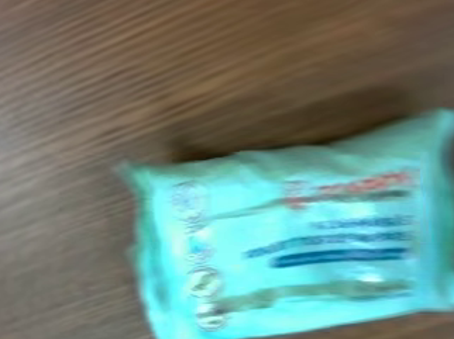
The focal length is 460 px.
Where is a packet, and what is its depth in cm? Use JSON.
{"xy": [298, 238], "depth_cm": 15.9}
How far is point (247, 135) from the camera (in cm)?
18.4
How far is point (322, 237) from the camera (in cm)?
15.8
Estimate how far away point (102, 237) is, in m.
0.198
